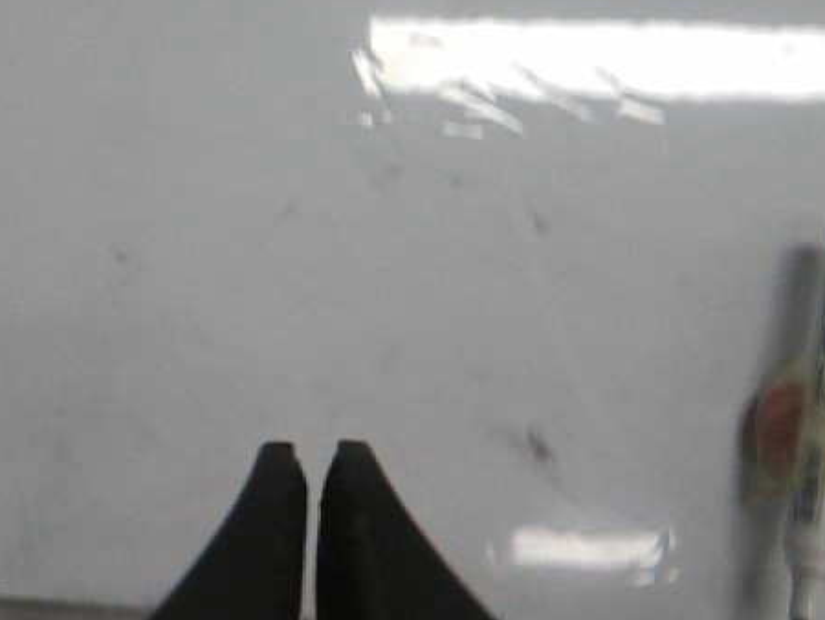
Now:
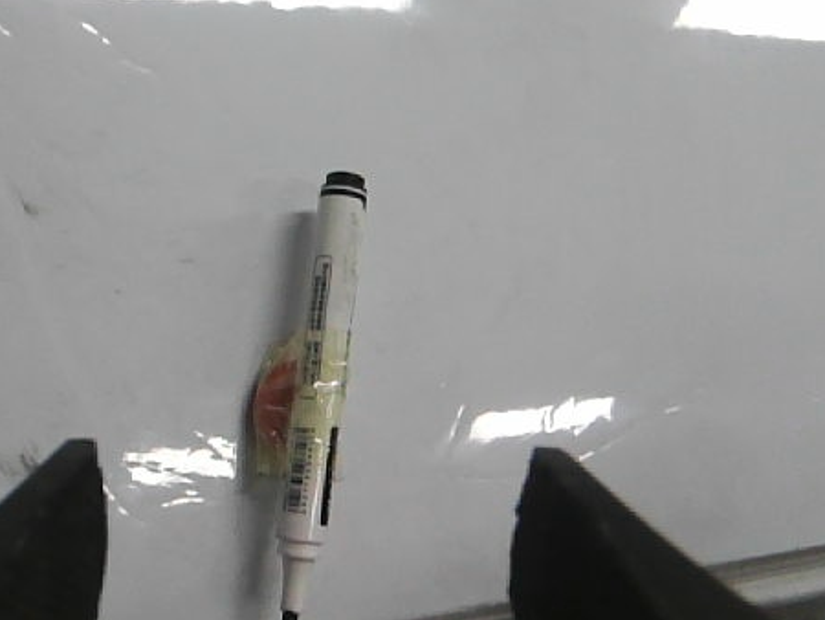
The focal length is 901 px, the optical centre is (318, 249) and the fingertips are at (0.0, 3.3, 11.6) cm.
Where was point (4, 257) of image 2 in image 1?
[518, 264]
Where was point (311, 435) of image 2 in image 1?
out of view
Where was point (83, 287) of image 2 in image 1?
[586, 294]
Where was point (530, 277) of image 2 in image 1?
out of view
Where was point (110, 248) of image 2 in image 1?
[612, 262]
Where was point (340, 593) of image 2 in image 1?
out of view
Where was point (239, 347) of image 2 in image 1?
[737, 365]
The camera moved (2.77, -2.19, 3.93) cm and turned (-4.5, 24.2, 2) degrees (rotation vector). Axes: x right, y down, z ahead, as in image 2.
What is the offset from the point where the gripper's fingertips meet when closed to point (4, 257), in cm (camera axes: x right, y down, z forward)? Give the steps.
Same point in image 1: (518, 264)
Lens distortion: small
Without the rotation = (518, 264) rotated by (4.5, -24.2, -2) degrees = (131, 192)
Disparity in x = 131 - 4 = 127 px
Pixels from centre = 131 - 318 = -187 px
Depth = (focal length * move right - pixels from centre * move ahead) / disparity = (901 * 2.77 - (-187) * 3.93) / 127 = (2495.77 - (-734.91)) / 127 = 3230.68 / 127 = 25.4 cm
Right of the camera = (x - centre x) * depth / focal length = (4 - 318) * 25.4 / 901 = -8.9 cm
Down from the camera = (y - centre y) * depth / focal length = (257 - 249) * 25.4 / 901 = 0.2 cm
From the fingertips = (right, down, depth) - fingertips = (-8.9, 0.2, 25.4) - (0.0, 3.3, 11.6) = (-8.9, -3.1, 13.8) cm
Between the fingers? no
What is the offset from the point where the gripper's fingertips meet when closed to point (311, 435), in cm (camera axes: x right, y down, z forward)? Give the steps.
Same point in image 1: out of view, so can't triangulate
Depth by eye ~ 26.8 cm
Right of the camera = (x - centre x) * depth / focal length = (311 - 318) * 26.8 / 901 = -0.2 cm
Down from the camera = (y - centre y) * depth / focal length = (435 - 249) * 26.8 / 901 = 5.5 cm
From the fingertips = (right, down, depth) - fingertips = (-0.2, 5.5, 26.8) - (0.0, 3.3, 11.6) = (-0.2, 2.2, 15.2) cm
Between the fingers? no
